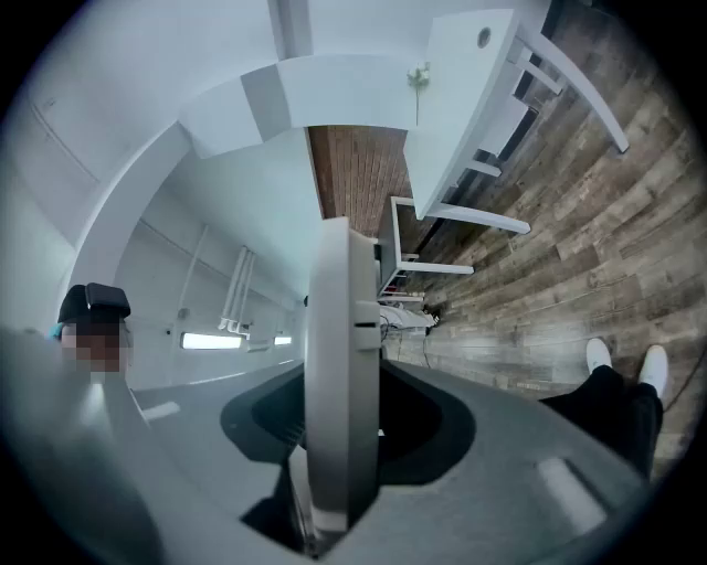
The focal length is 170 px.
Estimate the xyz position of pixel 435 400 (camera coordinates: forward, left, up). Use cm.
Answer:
(5.5, -3.4, -4.9)

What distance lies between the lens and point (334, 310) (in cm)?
7.8

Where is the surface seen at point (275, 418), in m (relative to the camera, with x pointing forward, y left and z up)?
(0.059, 0.035, -0.064)

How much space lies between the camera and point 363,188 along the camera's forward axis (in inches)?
31.90

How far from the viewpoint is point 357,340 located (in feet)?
0.25

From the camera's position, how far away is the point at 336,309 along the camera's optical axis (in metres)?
0.08

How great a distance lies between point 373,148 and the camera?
22.59 inches

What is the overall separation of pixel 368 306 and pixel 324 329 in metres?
0.03

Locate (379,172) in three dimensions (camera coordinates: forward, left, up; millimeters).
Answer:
(715, -125, 515)

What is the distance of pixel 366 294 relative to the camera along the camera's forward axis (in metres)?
0.09

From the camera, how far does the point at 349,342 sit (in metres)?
0.07

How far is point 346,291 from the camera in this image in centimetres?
8.0

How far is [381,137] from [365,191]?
0.32 metres

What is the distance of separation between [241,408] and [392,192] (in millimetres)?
1028

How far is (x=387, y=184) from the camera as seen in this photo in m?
0.81
